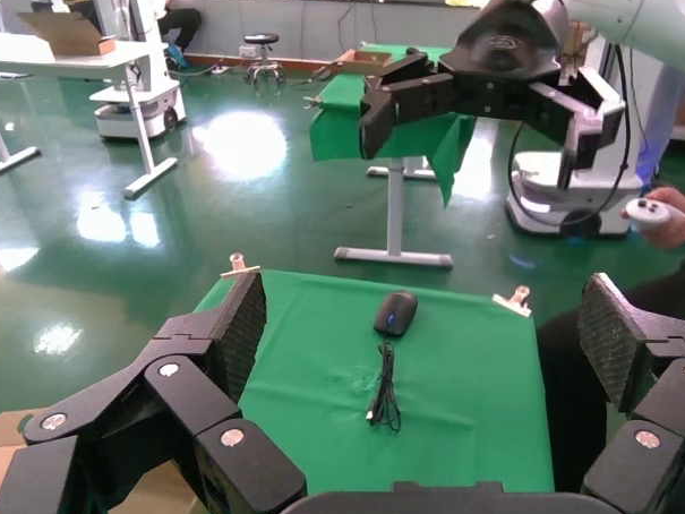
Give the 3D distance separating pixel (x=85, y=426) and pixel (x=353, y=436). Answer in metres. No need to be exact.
0.63 m

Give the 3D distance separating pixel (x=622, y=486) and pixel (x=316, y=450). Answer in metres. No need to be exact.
0.64 m

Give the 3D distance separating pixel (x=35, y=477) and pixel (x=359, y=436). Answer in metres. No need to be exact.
0.64 m

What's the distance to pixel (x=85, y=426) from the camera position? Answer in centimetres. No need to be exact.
10 cm

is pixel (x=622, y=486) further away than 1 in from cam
yes

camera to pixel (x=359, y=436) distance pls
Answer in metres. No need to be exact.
0.68 m

